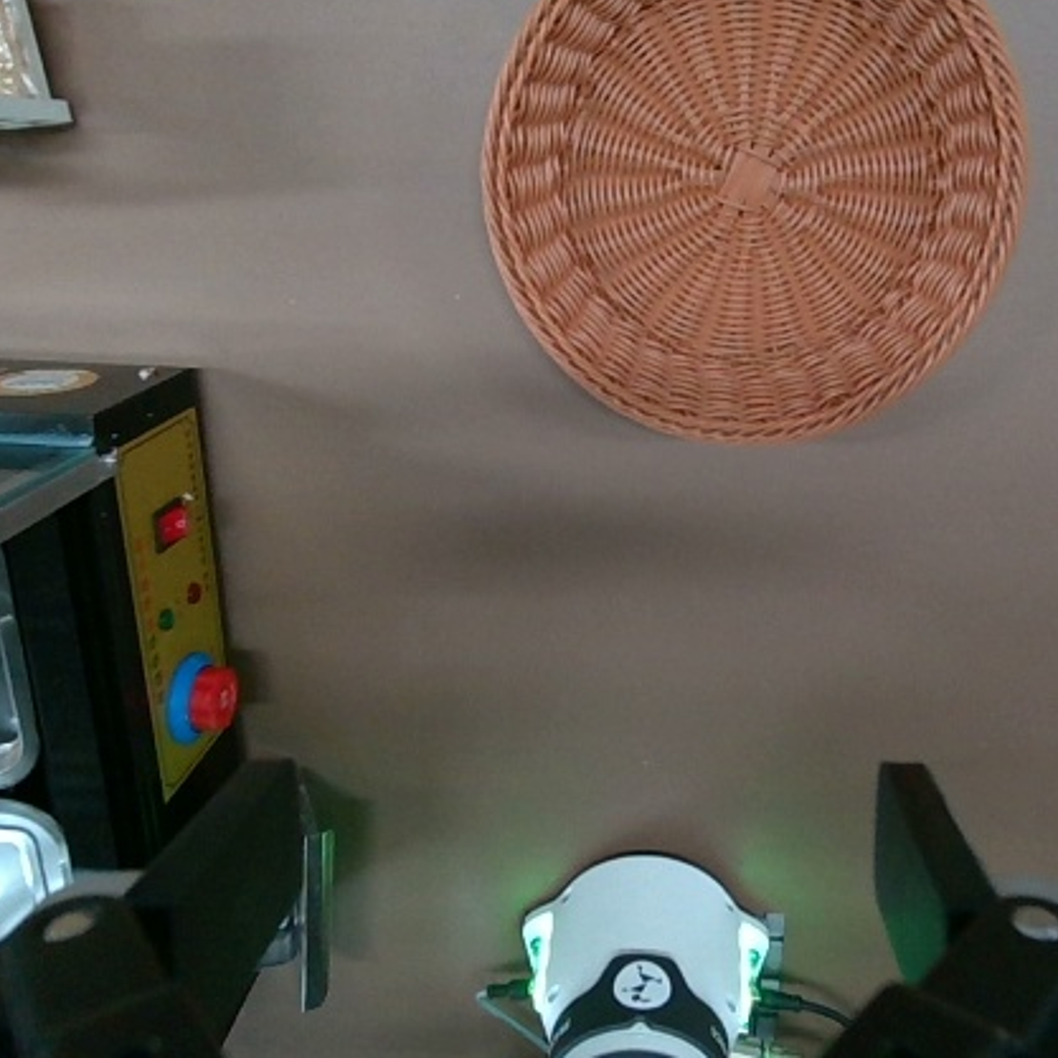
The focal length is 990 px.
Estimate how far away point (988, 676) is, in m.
0.684
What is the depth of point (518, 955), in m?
0.775
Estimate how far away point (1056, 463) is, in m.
0.634
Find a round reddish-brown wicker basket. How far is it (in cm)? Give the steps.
Location: (754, 145)
Edge pixels: (483, 161), (1023, 161)
Apparent span = 1023 − 483 = 540 px
True span ≈ 28.9 cm
Distance = focal length × true span / apparent span = 990 × 28.9 / 540 = 53.0 cm
